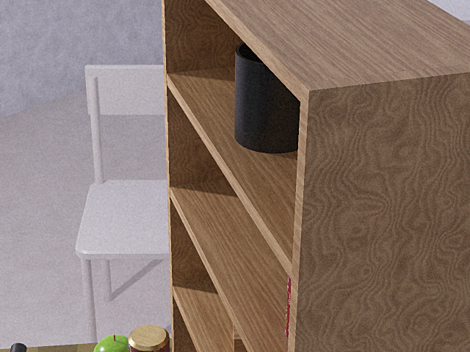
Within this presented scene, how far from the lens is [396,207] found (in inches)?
25.96

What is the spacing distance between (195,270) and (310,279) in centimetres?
51.2

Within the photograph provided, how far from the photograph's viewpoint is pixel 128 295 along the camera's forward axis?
3.009 meters

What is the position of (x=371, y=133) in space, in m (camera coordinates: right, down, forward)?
(0.097, -0.031, 0.621)

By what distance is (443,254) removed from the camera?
0.697 metres

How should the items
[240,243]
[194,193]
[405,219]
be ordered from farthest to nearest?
[194,193]
[240,243]
[405,219]

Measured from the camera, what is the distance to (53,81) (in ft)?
14.550

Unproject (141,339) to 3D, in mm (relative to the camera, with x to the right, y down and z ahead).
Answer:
(-120, 210, 1115)

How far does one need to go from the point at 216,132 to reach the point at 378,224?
0.875 ft

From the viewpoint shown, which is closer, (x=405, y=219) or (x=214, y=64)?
(x=405, y=219)

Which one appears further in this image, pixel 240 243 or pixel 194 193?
pixel 194 193

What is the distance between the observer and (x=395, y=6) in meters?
0.756

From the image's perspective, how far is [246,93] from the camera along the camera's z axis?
0.824m

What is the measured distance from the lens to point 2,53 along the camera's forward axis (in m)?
4.153

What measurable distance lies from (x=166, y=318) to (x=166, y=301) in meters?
0.093

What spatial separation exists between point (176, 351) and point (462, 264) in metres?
0.602

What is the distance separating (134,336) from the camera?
1.121 metres

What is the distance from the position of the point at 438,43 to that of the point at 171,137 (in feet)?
1.491

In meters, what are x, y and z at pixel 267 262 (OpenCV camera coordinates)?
(0.035, 0.094, 0.947)

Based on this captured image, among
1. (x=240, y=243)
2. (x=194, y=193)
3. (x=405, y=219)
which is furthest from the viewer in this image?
(x=194, y=193)

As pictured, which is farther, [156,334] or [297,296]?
[156,334]

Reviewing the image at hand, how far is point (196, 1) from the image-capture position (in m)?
0.990

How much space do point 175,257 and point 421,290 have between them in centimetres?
49.3
